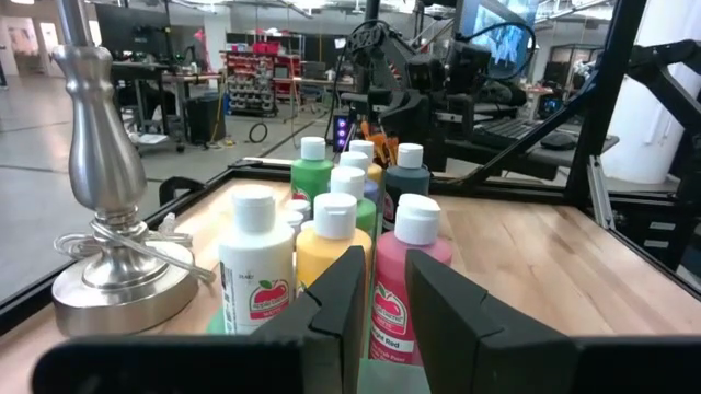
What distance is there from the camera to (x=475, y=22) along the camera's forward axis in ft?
1.786

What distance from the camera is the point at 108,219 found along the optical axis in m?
0.326

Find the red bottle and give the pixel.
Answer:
(397, 290)

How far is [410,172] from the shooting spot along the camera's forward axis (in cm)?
39.5

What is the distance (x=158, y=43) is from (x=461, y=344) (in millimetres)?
3893

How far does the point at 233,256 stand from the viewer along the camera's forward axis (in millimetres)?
218

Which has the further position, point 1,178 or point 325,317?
point 1,178

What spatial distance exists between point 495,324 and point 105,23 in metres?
3.903

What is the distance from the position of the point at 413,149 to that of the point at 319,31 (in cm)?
438.1

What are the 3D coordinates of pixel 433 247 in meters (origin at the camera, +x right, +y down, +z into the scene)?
(0.049, 0.029, 0.217)

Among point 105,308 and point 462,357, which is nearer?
point 462,357

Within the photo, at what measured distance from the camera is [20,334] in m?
0.317

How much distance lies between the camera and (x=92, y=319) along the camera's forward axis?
30.4 cm

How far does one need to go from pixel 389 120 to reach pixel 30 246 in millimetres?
2060

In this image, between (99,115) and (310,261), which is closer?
(310,261)

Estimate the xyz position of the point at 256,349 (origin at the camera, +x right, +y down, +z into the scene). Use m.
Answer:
(-0.010, 0.015, 0.035)

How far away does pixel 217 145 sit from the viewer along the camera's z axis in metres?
3.242

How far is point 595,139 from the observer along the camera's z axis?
667mm
